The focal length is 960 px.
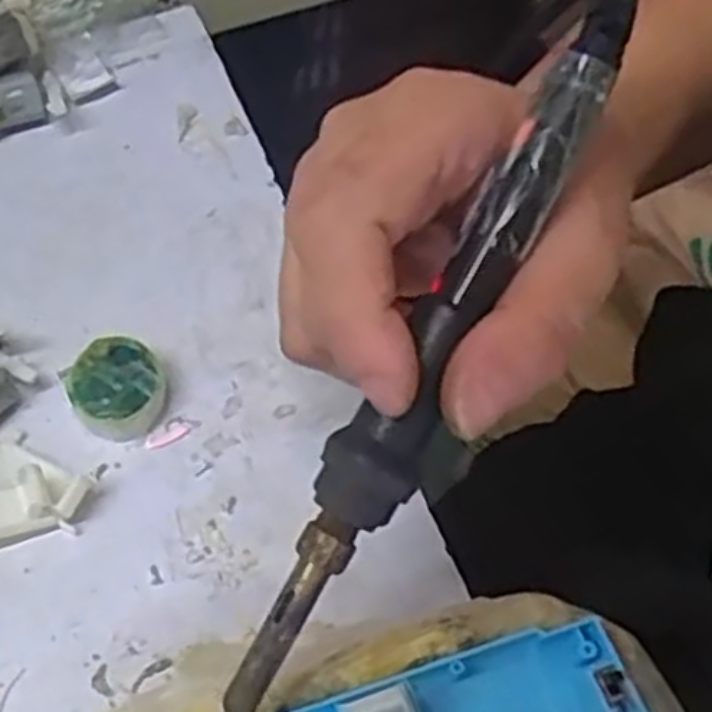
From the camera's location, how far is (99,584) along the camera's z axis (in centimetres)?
29.8

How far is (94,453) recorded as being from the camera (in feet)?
1.054

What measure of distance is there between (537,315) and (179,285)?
0.573 feet

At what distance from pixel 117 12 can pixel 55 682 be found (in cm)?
28.5

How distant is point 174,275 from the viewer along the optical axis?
0.363 meters

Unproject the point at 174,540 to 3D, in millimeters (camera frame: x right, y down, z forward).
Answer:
(-60, 61, 309)

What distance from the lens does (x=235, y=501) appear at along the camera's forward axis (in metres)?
0.319

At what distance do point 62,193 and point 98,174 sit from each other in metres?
0.017

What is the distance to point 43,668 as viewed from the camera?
28.3 centimetres

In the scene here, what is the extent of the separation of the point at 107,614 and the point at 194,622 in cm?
2.8

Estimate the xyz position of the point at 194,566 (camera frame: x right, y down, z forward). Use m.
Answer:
(-0.053, 0.068, 0.305)

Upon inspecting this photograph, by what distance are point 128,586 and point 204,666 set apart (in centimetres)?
5.8

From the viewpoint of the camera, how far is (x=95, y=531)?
12.11 inches

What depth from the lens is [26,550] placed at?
0.992 ft

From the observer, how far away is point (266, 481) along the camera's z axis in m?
0.323

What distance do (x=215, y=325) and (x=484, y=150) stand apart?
0.153 meters

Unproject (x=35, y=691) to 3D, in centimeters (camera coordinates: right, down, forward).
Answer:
(-9.9, 10.4, 27.9)

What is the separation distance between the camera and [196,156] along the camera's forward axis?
0.391 meters
